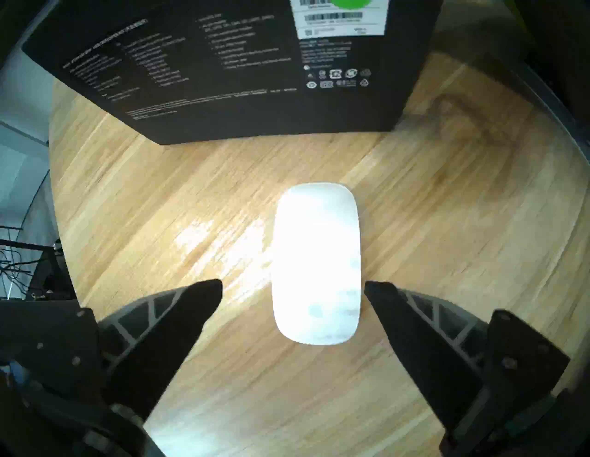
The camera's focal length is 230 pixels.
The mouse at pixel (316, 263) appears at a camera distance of 15.4 cm.
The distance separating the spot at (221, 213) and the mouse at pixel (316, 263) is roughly 8.7 cm.
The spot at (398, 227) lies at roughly 15.5 cm from the camera.
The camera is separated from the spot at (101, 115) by 23.9 cm.
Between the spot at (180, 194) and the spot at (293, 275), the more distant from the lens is the spot at (180, 194).
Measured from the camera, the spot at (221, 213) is 18.2 cm away.
